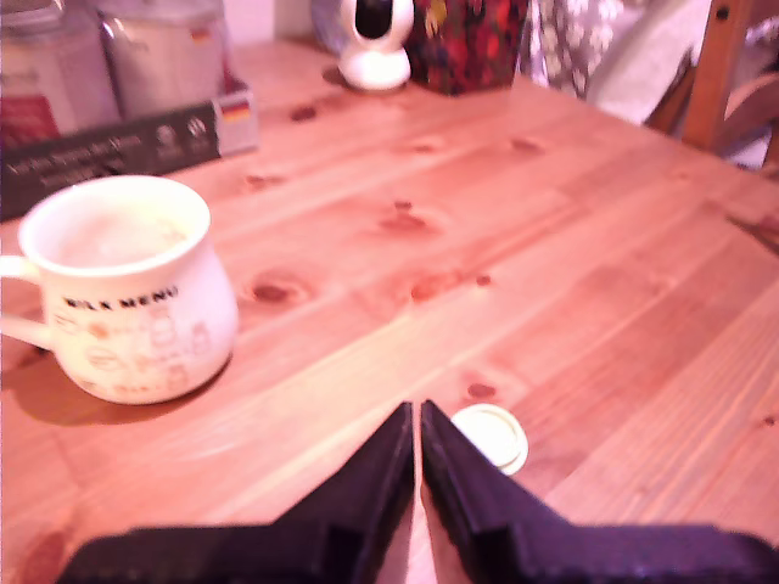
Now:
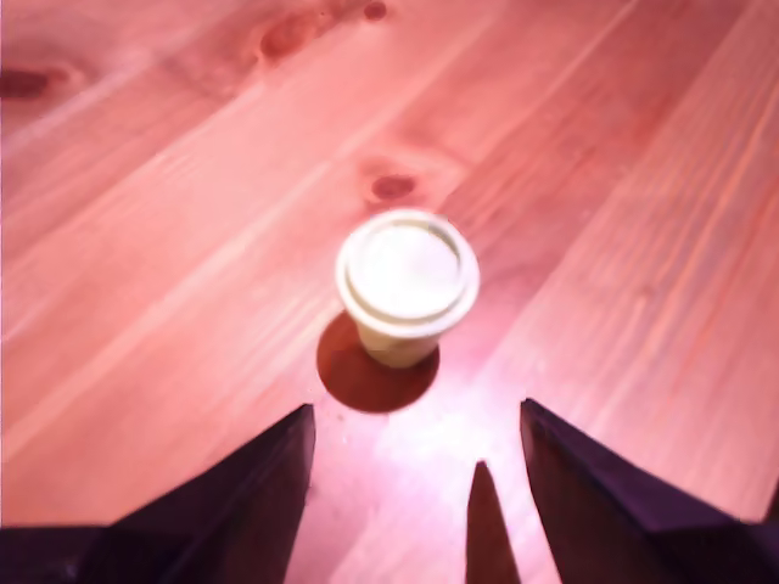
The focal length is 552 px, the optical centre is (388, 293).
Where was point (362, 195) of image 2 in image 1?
[461, 392]
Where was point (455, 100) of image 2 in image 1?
[528, 343]
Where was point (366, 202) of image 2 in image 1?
[463, 397]
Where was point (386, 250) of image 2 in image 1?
[476, 425]
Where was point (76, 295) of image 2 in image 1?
[289, 421]
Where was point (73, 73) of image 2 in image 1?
[301, 292]
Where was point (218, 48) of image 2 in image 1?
[385, 289]
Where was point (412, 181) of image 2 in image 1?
[493, 389]
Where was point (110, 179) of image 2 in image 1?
[315, 357]
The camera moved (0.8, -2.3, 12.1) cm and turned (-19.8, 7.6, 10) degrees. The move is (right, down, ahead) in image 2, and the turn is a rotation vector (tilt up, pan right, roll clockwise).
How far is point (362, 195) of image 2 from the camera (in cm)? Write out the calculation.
Same point in image 1: (461, 392)
Lens distortion: small
With the camera's turn undone = (461, 392) rotated by (19.8, -7.6, -10) degrees = (386, 192)
Shift in x = 386 − 362 = 24 px
Pixels from centre = 386 − 388 = -2 px
Depth = (focal length × move right − pixels from centre × move ahead) ÷ shift = (552 × 0.8 − (-2) × 12.1) ÷ 24 = (441.6 − (-24.2)) ÷ 24 = 465.8 ÷ 24 = 19.4 cm
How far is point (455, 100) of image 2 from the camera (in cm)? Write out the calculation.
Same point in image 1: (528, 343)
Lens distortion: small
With the camera's turn undone = (528, 343) rotated by (19.8, -7.6, -10) degrees = (445, 131)
Shift in y = 131 − 100 = 31 px
Pixels from centre = 131 − 293 = -162 px
Depth = (focal length × move down − pixels from centre × move ahead) ÷ shift = (552 × (-2.3) − (-162) × 12.1) ÷ 31 = (-1269.6 − (-1960.2)) ÷ 31 = 690.6 ÷ 31 = 22.3 cm
